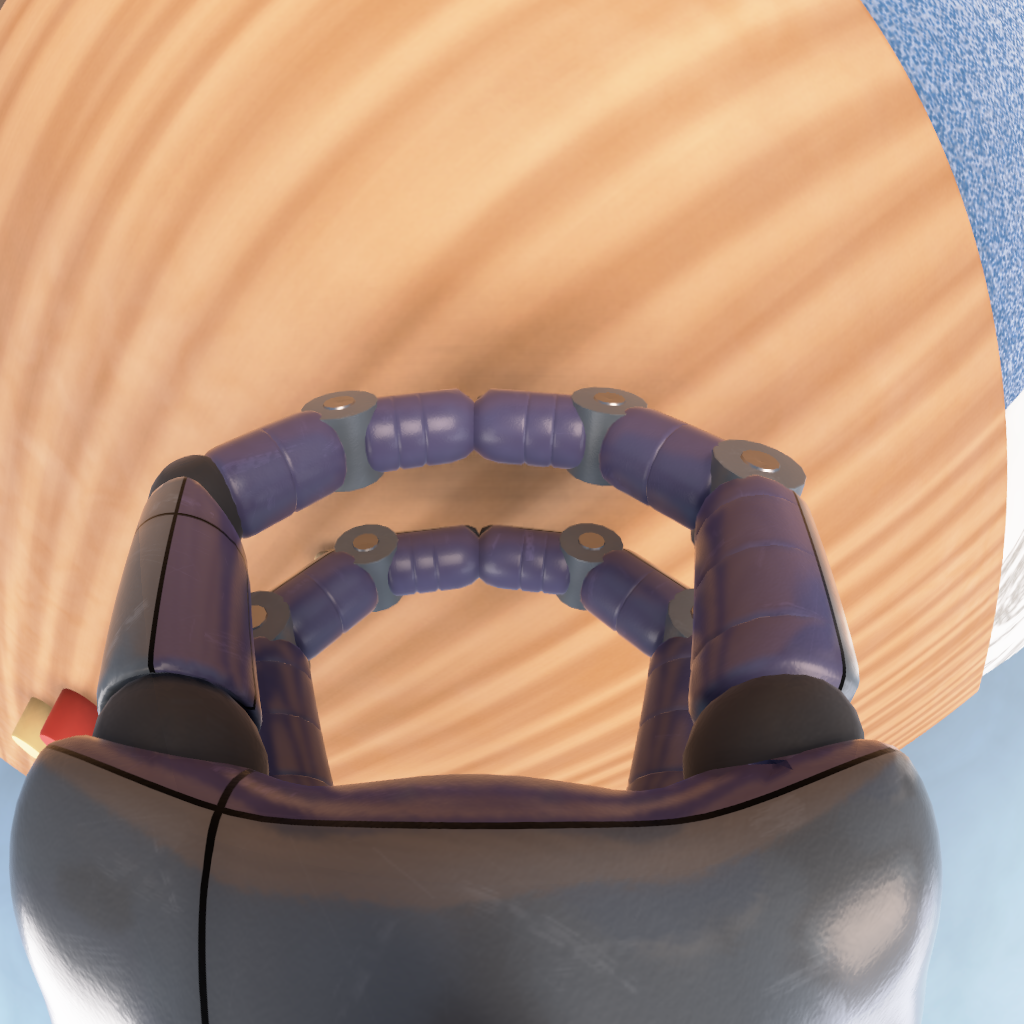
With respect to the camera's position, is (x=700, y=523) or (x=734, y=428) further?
(x=734, y=428)

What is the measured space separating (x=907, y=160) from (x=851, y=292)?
0.211 feet

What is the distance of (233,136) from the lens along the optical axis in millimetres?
94

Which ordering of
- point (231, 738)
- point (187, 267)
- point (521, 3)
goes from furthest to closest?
point (187, 267)
point (521, 3)
point (231, 738)

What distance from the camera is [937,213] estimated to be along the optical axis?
4.18 inches

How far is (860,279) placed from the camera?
0.414ft

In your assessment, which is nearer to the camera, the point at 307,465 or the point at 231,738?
the point at 231,738

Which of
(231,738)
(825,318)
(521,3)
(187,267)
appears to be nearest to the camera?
(231,738)

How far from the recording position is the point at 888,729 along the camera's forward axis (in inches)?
14.37

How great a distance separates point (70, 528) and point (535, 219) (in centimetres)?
25.6

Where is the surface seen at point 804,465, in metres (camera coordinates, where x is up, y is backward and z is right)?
(0.019, -0.171, 0.122)

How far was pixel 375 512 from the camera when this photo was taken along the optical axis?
0.570 ft

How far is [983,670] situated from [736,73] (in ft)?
2.106

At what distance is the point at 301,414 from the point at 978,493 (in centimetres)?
33.9

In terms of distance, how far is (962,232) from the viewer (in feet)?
0.355

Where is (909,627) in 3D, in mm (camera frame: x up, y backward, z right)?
(-84, -252, 288)

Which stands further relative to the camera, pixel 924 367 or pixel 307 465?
pixel 924 367

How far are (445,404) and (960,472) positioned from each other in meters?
0.270

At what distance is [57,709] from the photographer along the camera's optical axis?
238 mm

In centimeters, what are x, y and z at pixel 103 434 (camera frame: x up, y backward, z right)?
(3.2, -14.4, -17.0)

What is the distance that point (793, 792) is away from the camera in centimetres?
3.0

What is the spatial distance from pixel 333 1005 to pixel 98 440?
21.8 cm

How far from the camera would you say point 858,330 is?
0.451 ft
